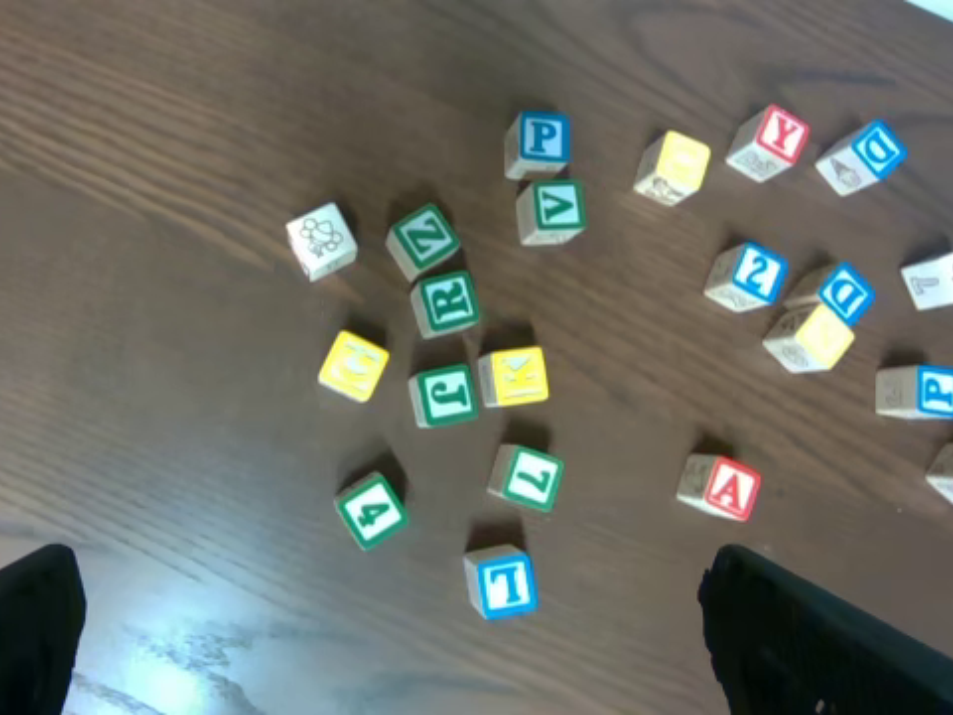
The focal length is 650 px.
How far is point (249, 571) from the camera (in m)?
0.363
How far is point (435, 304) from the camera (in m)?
0.362
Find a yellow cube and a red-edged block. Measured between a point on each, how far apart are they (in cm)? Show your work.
Yellow cube: at (354, 364), depth ≈ 35.2 cm
Red-edged block: at (721, 483), depth ≈ 37.0 cm
Gap across the image ≈ 22.2 cm
Depth gap = 37.0 - 35.2 = 1.8 cm
Total distance = sqrt(gap across the image^2 + depth gap^2) = sqrt(22.2^2 + 1.8^2) = 22.3 cm
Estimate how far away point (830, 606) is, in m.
0.073
